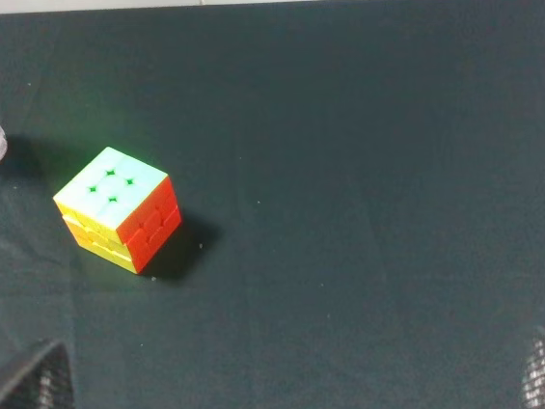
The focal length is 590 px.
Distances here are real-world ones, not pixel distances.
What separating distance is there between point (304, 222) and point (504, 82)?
0.839ft

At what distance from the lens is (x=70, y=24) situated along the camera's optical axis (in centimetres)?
64.4

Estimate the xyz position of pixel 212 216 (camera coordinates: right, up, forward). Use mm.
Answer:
(-47, -10, 464)

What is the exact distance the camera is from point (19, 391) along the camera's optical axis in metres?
0.092

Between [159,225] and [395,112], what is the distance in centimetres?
24.4

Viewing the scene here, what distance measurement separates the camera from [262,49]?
23.94 inches

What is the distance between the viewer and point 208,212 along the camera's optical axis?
0.466 metres

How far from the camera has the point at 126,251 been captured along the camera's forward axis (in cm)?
40.9

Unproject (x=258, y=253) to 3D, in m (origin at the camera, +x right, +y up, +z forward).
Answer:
(-0.011, -0.037, 0.440)

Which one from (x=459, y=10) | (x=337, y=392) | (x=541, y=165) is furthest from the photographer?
(x=459, y=10)

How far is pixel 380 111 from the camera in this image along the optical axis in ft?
1.773

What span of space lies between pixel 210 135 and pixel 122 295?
0.567 ft

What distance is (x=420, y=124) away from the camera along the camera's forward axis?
1.727 feet

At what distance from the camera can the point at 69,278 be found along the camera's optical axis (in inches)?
16.95

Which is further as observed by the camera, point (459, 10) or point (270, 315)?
point (459, 10)

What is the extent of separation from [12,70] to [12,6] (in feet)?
0.357

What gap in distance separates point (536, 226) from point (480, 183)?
2.15 inches

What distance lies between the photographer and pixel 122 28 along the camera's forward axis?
638 mm

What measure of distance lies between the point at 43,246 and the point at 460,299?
30.9 cm

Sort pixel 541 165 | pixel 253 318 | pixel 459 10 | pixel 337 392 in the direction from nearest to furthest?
pixel 337 392, pixel 253 318, pixel 541 165, pixel 459 10

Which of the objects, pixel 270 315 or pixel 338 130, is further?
pixel 338 130

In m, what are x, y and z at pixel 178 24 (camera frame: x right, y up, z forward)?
(-0.101, 0.194, 0.641)

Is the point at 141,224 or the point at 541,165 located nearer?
the point at 141,224
